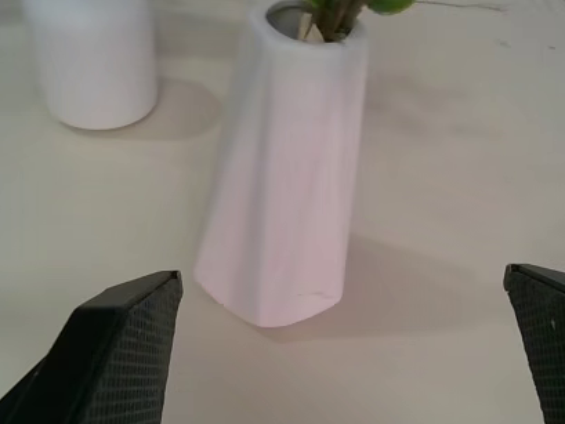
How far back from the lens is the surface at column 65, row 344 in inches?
2.7
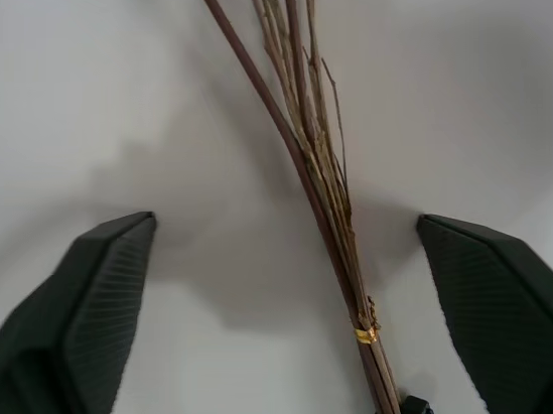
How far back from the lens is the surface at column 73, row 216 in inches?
4.3
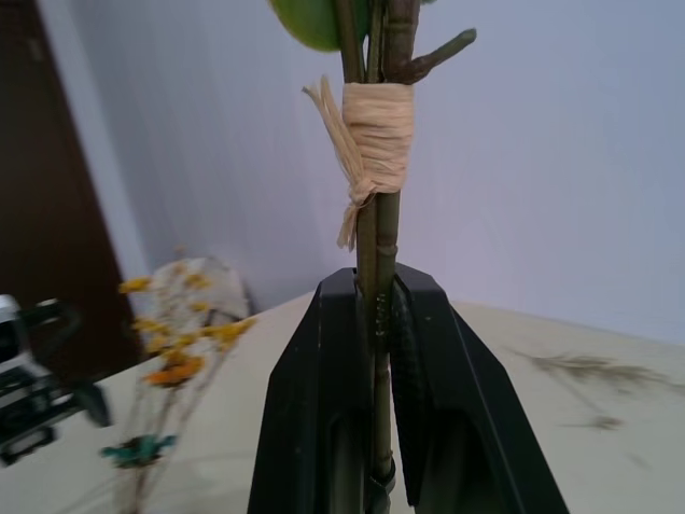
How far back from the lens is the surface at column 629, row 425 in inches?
17.2
